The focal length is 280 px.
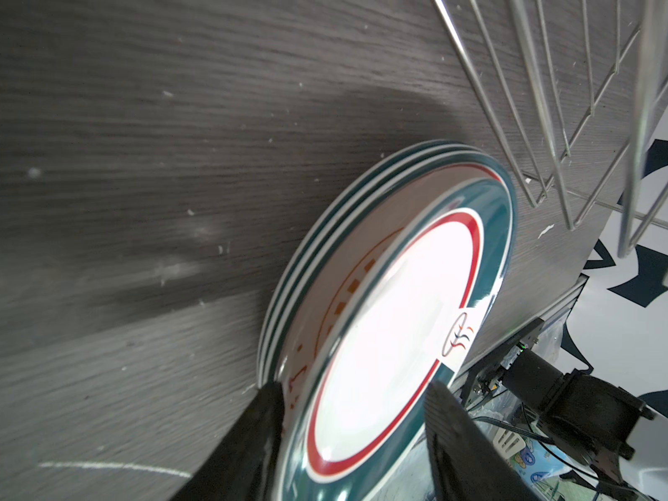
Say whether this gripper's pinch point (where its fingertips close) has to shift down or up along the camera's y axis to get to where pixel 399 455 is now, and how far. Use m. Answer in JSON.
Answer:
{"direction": "down", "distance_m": 0.082}

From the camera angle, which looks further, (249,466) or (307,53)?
(307,53)

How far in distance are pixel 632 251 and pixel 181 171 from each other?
2.357 ft

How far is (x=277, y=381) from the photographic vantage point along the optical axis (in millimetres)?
95

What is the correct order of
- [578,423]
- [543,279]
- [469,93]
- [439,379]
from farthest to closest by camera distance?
1. [543,279]
2. [578,423]
3. [439,379]
4. [469,93]

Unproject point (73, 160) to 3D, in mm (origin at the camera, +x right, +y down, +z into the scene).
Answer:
(-68, -22, 77)

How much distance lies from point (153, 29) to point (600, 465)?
1.650ft

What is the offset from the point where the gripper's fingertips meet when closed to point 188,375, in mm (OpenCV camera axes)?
(-68, 2, 31)

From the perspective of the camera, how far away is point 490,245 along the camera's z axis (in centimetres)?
15.9

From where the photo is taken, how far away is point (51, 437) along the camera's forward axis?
107 mm

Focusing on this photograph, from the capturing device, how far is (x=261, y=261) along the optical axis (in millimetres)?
121

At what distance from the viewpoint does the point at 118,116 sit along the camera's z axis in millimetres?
78

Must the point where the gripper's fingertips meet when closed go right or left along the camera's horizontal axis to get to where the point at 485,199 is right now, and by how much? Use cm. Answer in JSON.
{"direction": "right", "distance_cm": 6.5}

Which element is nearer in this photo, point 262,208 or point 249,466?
point 249,466

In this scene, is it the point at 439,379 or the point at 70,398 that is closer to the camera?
the point at 70,398

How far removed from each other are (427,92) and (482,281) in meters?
0.115

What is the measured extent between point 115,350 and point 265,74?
103 millimetres

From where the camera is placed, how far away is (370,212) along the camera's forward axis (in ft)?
0.321

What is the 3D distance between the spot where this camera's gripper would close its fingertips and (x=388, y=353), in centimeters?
7.7

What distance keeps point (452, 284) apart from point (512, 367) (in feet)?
1.028

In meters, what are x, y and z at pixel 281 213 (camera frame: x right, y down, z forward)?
(-0.021, -0.014, 0.116)

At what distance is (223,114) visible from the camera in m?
0.090

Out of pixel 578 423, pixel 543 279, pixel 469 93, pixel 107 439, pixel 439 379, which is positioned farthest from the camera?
pixel 543 279

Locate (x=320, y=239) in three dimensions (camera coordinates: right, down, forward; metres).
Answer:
(-0.004, -0.004, 0.100)

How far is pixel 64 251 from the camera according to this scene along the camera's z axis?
0.085 m

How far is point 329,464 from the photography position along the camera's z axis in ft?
0.478
